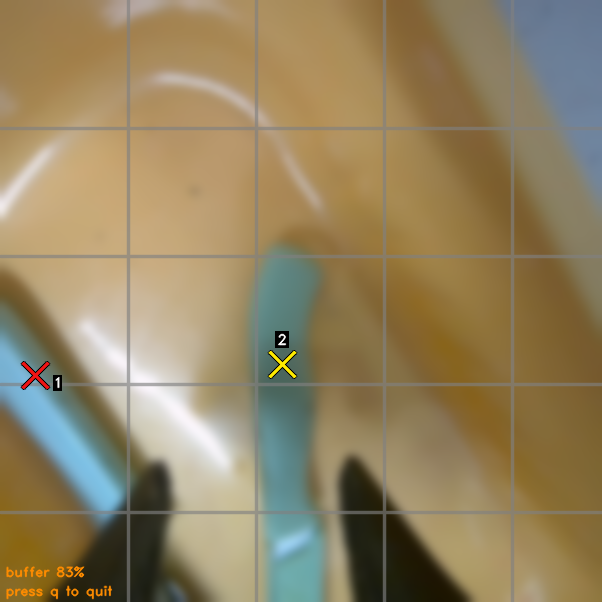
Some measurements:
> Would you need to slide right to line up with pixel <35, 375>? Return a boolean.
False
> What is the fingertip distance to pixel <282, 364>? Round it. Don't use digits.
Three centimetres
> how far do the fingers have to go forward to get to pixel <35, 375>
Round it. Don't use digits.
Two centimetres
